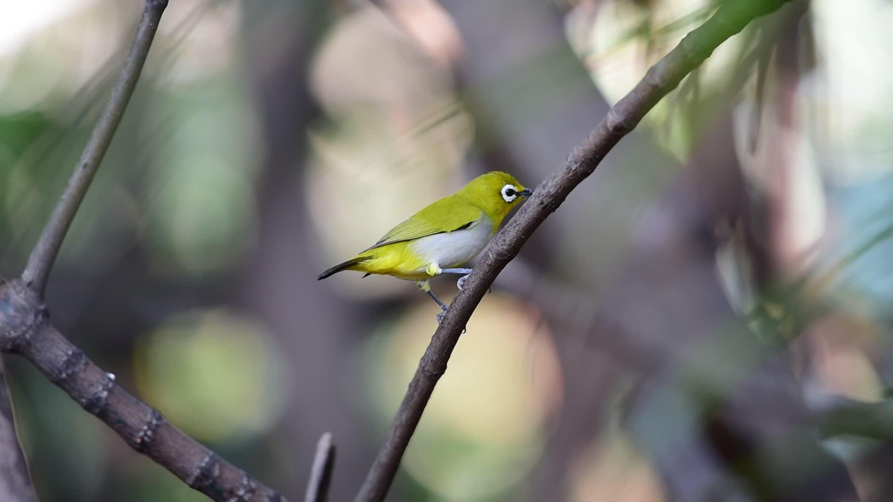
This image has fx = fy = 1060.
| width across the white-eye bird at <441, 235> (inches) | 1.4 |
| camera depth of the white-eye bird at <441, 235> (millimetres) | 484 |
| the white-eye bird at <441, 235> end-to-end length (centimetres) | 10.5 |
